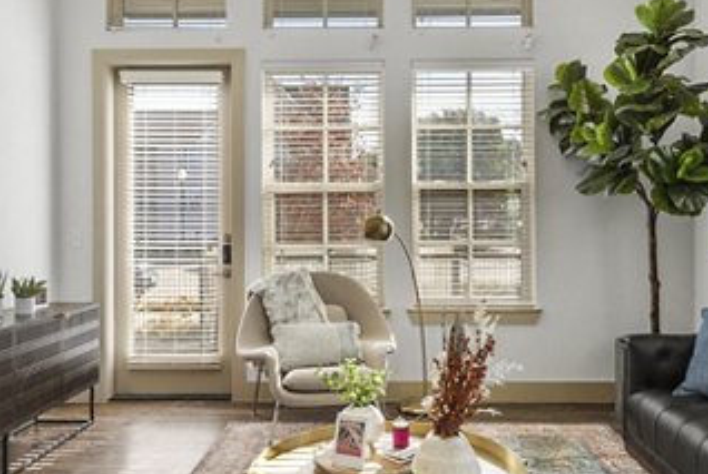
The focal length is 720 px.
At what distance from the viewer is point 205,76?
5225 mm

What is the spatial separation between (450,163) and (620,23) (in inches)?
61.1

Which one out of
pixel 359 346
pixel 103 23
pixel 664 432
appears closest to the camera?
pixel 664 432

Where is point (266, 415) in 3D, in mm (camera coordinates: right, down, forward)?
(-580, 1179, 4865)

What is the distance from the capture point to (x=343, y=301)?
481 centimetres

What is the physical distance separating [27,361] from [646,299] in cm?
396

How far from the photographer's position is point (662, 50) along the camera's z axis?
13.1 feet

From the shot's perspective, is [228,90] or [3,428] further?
[228,90]

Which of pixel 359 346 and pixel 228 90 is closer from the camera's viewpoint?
pixel 359 346

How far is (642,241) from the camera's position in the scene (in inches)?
198

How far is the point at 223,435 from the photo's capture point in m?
4.40

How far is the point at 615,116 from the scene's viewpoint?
13.4 feet

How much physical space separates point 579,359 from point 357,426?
300 cm

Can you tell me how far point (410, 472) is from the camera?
2431mm

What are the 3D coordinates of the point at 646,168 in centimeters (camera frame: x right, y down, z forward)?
(166, -39, 403)

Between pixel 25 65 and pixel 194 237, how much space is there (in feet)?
5.18

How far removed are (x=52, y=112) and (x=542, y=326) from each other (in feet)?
12.3

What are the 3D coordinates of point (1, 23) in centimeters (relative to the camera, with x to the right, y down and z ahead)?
(-216, -131, 447)

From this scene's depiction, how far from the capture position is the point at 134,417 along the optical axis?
4845 millimetres

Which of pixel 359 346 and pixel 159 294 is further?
pixel 159 294

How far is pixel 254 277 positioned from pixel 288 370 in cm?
102

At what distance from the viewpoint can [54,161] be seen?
5144 millimetres

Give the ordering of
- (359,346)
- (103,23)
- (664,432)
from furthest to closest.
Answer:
1. (103,23)
2. (359,346)
3. (664,432)
